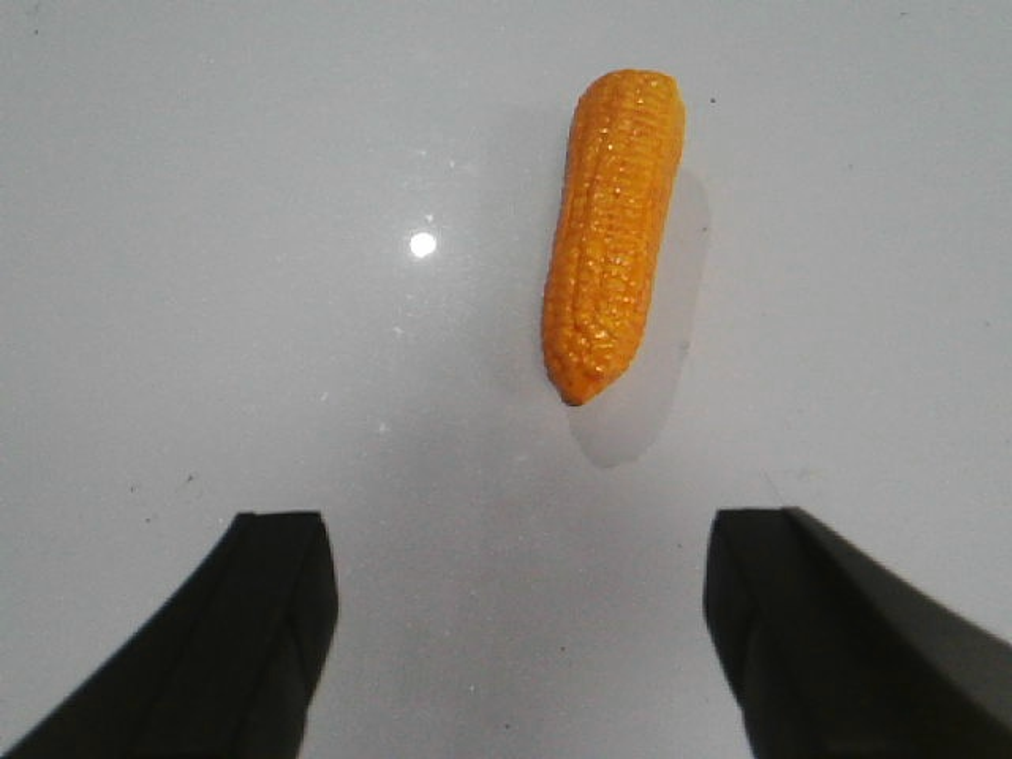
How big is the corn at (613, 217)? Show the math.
Actual span ~ 12.9 cm
Edge pixels: (584, 403), (637, 72)
Span in pixels = sqrt((637 - 584)**2 + (403 - 72)**2) = 335 px
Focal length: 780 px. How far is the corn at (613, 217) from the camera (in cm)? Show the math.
Depth = focal length * actual span / span in pixels = 780 * 12.9 / 335 = 30.0 cm
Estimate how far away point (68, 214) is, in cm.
36.1
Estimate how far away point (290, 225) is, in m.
0.346
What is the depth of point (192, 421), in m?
0.314
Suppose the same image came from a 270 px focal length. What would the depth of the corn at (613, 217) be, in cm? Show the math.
Depth = focal length * actual span / span in pixels = 270 * 12.9 / 335 = 10.4 cm
